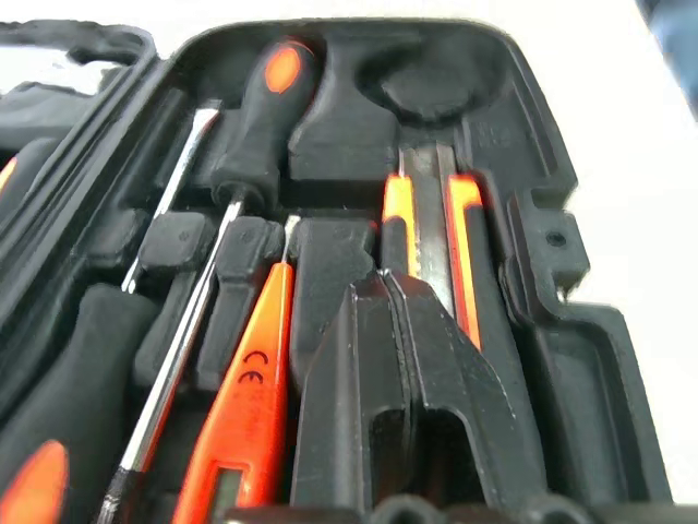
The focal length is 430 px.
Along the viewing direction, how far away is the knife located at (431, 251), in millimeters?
Roughly 118 millimeters from the viewpoint.

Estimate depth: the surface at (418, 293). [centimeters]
The camera is 8.8 centimeters from the surface at (418, 293).

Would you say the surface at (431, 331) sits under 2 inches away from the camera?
No

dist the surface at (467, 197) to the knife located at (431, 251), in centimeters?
Roughly 2.3 centimeters in a straight line.

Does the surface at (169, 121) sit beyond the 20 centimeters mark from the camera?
No

